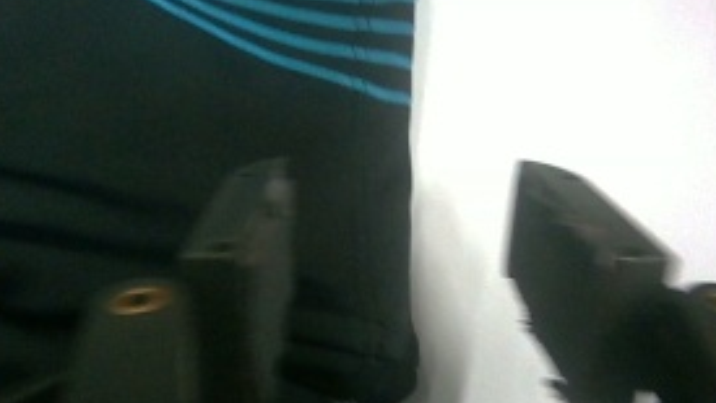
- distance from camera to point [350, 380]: 111 mm
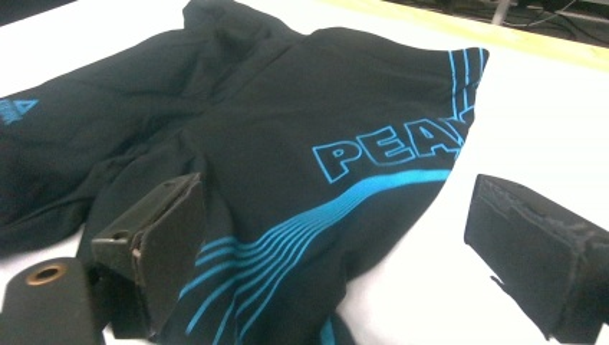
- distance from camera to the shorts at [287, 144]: 227 mm
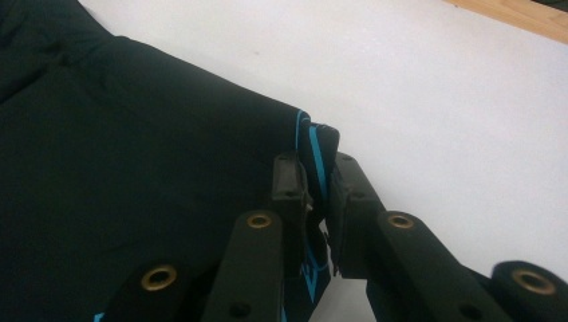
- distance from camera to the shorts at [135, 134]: 160 mm
